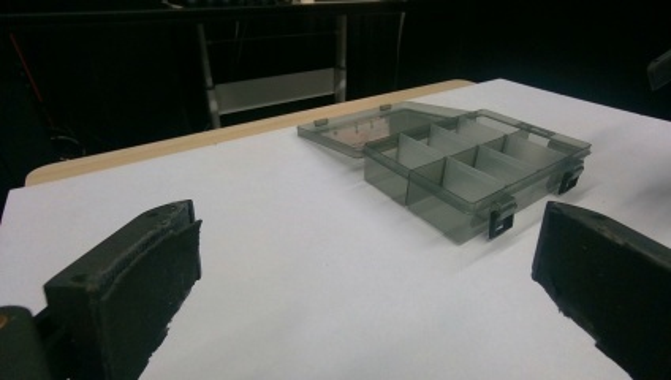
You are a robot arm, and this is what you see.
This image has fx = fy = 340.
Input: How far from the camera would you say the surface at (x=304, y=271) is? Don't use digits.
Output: Twenty-five centimetres.
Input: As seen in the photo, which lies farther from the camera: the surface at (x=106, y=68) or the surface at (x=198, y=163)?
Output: The surface at (x=106, y=68).
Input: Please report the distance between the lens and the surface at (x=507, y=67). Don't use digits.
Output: One hundred eight centimetres.
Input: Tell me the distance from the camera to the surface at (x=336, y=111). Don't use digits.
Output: Fifty-nine centimetres.
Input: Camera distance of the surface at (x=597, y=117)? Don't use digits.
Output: Fifty-one centimetres.
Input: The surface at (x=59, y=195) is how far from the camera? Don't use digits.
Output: Thirty-three centimetres.
